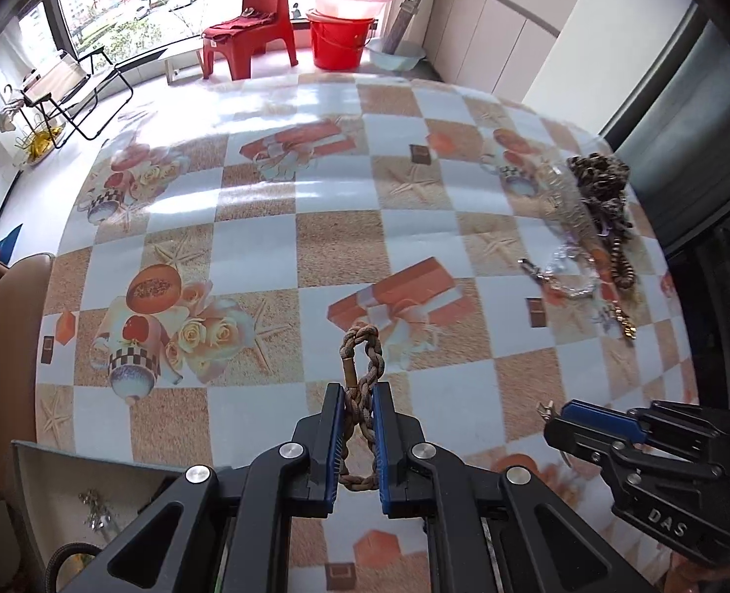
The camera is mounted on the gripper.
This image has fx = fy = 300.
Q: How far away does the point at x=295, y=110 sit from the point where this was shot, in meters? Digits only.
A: 0.272
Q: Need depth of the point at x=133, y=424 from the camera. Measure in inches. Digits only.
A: 6.1
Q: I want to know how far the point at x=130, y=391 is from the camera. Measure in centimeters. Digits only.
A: 16.3
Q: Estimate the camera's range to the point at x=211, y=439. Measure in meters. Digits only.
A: 0.163
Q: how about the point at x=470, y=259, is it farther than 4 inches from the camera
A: Yep
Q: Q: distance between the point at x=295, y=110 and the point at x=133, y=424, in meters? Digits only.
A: 0.320
